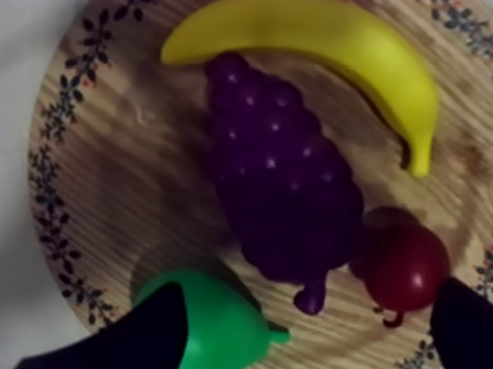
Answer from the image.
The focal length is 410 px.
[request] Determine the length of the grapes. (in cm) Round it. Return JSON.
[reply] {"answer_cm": 12}
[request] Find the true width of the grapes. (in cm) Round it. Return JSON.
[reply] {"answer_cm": 6}
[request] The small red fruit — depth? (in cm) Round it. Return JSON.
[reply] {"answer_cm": 21}
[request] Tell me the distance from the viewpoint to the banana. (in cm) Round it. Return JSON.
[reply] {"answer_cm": 18}
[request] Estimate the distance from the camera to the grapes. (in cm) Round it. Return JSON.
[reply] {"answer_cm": 18}
